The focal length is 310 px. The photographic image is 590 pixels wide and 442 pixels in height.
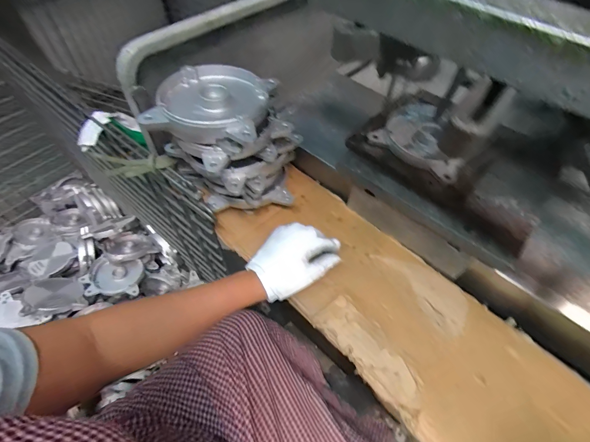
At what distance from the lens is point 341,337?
0.418 m

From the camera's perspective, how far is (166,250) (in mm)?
949

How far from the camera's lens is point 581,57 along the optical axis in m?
0.193

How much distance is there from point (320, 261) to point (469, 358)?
23.5 cm

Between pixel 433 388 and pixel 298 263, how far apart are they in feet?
0.770

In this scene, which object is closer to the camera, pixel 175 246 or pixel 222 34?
pixel 222 34

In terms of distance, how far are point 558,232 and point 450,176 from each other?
7.91 inches

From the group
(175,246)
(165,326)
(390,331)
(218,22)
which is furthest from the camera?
(175,246)

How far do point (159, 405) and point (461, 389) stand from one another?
16.46 inches

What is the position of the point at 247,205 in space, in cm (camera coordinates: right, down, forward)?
(-7.9, -2.6, 51.0)

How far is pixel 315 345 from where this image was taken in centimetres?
106.0

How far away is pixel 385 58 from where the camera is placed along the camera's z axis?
297 millimetres

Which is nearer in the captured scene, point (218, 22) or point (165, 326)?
point (165, 326)

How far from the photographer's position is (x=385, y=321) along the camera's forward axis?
43.9 cm

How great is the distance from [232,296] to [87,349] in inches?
6.41

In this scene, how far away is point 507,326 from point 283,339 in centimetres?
39.1

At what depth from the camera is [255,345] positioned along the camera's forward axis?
1.761 feet

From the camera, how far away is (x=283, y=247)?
44.7 cm

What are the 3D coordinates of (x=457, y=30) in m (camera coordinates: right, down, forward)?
(0.123, -0.144, 0.231)

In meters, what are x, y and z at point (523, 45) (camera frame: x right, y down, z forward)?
(0.155, -0.119, 0.208)

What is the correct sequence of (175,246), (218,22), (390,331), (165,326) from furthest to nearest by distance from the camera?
(175,246) → (218,22) → (390,331) → (165,326)

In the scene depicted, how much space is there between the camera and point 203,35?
0.484 m
